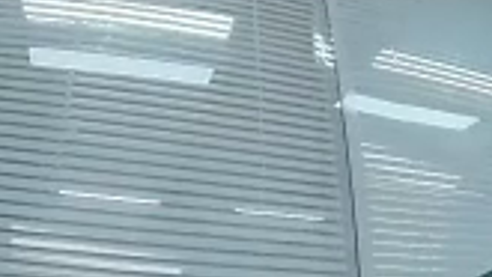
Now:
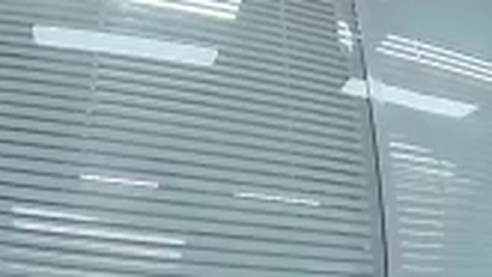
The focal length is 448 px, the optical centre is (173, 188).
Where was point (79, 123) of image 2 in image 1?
[54, 142]
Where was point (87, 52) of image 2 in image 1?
[64, 71]
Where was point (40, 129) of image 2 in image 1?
[16, 149]
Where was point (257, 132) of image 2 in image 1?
[232, 148]
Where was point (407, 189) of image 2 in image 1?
[400, 202]
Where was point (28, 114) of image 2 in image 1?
[5, 134]
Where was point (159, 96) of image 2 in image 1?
[134, 115]
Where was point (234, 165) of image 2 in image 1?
[207, 181]
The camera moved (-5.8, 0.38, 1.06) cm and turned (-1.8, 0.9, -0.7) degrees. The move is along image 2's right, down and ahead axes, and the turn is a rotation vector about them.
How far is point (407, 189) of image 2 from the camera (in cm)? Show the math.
In image 1: (400, 202)
Lens distortion: too large to triangulate
Estimated depth: about 82.6 cm
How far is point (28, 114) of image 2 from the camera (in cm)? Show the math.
In image 1: (5, 134)
Lens distortion: too large to triangulate
Estimated depth: about 73.8 cm
